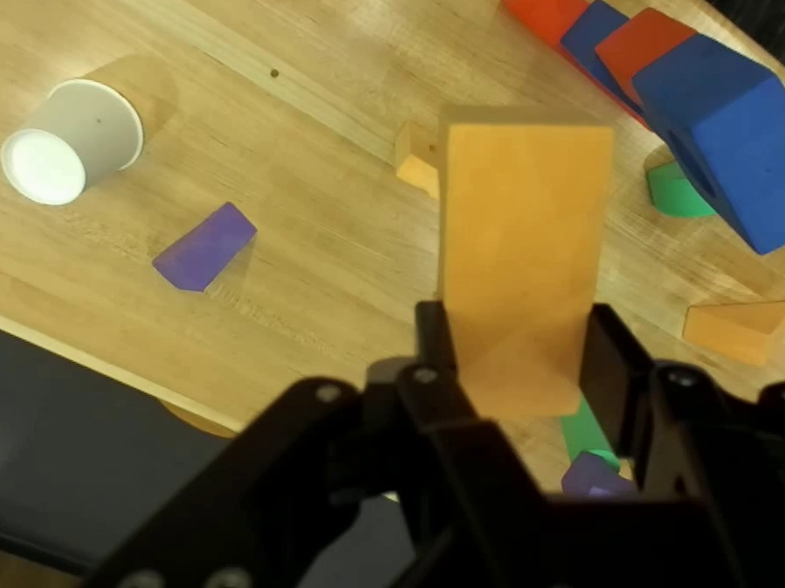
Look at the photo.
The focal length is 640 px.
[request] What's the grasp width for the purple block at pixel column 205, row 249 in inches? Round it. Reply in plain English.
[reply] 2 in wide.
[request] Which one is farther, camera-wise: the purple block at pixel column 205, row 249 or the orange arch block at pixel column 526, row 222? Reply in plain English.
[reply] The purple block is further.
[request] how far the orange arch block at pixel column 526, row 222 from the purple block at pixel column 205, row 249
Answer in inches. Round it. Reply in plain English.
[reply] Around 18 in, point to point.
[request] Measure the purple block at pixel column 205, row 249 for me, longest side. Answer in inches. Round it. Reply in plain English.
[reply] It measures roughly 4 in.
